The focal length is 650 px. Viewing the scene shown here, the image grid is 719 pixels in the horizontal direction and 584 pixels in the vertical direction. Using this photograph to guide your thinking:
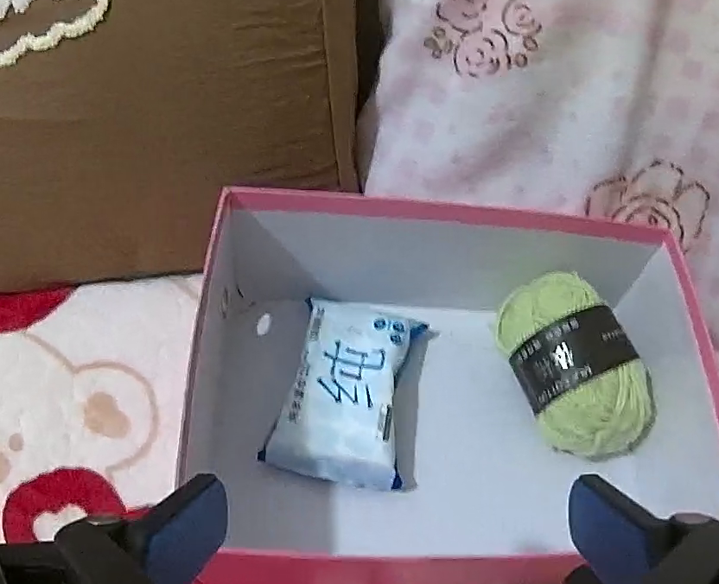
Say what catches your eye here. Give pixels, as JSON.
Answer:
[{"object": "black paper band", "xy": [575, 363]}]

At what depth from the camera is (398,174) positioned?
429 millimetres

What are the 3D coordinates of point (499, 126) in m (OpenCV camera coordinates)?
(0.086, -0.104, 0.387)

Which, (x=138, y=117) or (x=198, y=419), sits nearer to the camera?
(x=198, y=419)

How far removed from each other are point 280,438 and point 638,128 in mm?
292

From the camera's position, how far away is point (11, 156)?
1.219ft

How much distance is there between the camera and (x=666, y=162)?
15.15 inches

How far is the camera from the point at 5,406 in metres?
0.384

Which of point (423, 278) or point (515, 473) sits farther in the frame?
point (423, 278)

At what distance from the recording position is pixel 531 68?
0.359m

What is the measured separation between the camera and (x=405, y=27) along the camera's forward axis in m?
0.386

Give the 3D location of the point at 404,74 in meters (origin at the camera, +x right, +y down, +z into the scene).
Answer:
(0.028, -0.142, 0.403)

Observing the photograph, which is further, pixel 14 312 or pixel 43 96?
pixel 14 312

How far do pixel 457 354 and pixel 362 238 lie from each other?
10.9cm

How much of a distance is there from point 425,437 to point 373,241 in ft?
0.421

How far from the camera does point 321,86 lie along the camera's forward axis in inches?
15.26

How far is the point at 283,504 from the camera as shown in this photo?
14.45 inches

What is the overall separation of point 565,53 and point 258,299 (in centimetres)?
25.9
